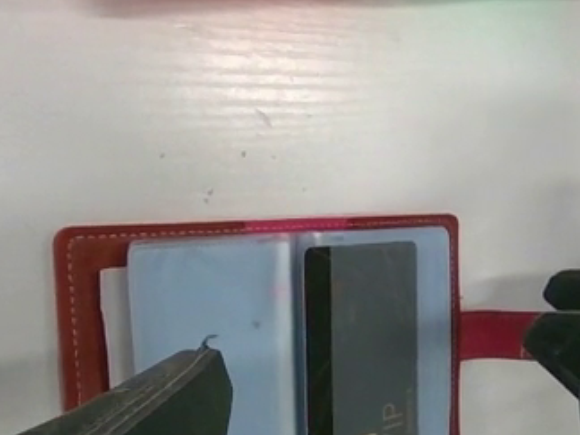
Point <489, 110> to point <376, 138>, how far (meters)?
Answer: approx 0.067 meters
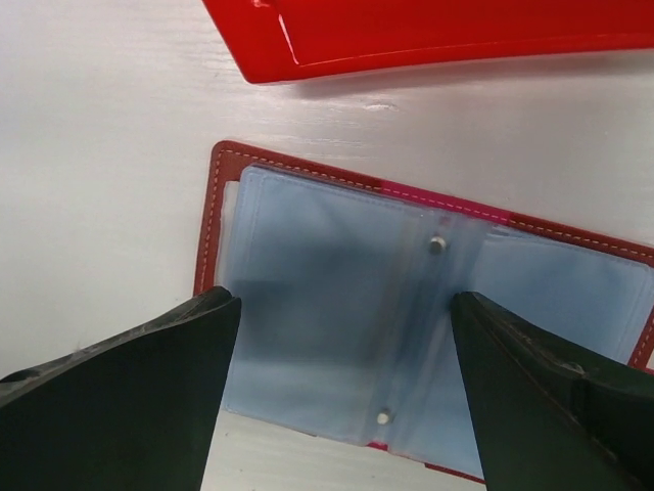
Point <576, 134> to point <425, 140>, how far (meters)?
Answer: approx 0.046 meters
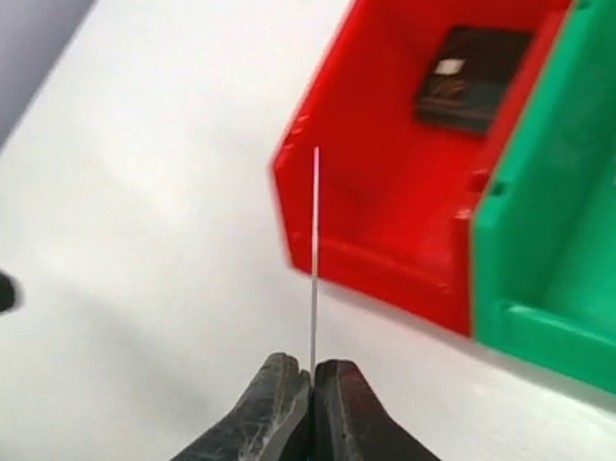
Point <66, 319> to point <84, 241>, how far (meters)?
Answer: approx 0.064 meters
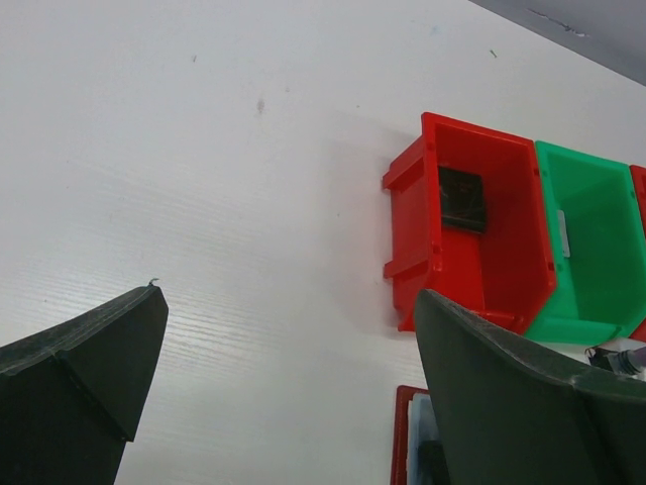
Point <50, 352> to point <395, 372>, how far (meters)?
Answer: approx 0.328 meters
